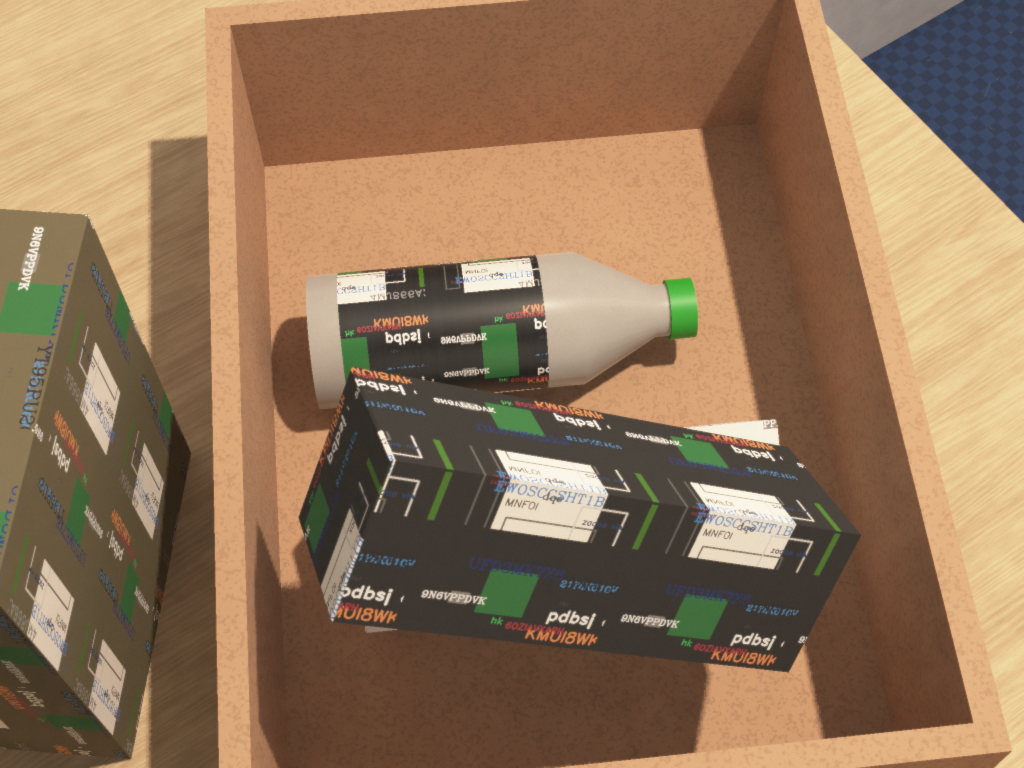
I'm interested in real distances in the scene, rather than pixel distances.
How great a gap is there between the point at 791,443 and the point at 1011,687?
0.510 feet

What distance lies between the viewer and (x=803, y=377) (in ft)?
2.63

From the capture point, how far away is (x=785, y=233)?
833 mm

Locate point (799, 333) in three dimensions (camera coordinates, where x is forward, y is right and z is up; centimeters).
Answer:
(81.3, 15.0, 2.6)

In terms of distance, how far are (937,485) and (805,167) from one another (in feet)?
0.66

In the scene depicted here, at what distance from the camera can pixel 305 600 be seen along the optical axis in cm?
74.6

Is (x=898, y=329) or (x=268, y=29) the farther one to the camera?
(x=268, y=29)

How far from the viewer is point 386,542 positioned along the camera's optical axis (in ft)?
1.76

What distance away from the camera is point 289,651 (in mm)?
734

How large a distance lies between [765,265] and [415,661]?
11.14 inches

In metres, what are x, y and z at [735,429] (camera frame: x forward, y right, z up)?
(0.684, 0.098, -0.020)

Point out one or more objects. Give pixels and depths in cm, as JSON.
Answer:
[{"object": "bottle", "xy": [488, 322], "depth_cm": 74.4}]

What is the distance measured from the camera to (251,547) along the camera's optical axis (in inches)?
25.74

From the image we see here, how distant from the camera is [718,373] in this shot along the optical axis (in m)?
0.80

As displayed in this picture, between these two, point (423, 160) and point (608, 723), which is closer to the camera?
point (608, 723)

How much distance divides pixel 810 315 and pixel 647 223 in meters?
0.11

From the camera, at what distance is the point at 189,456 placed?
0.78 m
